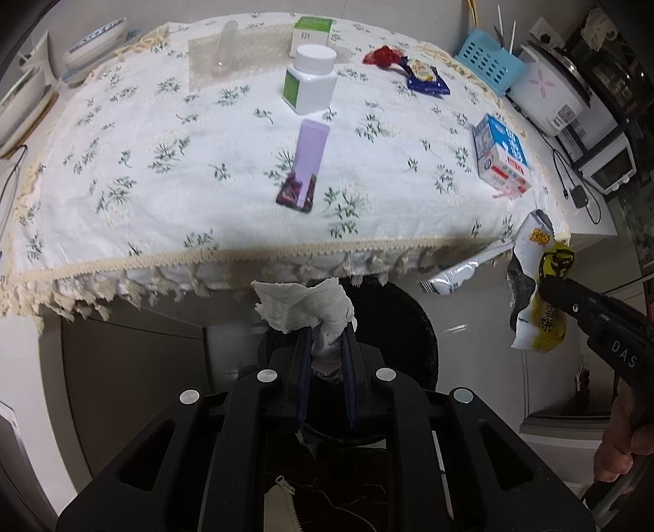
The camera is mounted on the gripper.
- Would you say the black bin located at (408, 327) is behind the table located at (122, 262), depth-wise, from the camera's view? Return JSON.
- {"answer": true}
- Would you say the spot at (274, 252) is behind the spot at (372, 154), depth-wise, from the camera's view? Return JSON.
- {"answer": false}
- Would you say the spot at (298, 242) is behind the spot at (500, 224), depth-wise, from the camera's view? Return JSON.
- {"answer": false}
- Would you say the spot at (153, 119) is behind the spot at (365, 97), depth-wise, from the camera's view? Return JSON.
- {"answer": false}
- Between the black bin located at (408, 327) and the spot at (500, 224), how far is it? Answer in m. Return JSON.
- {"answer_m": 0.270}
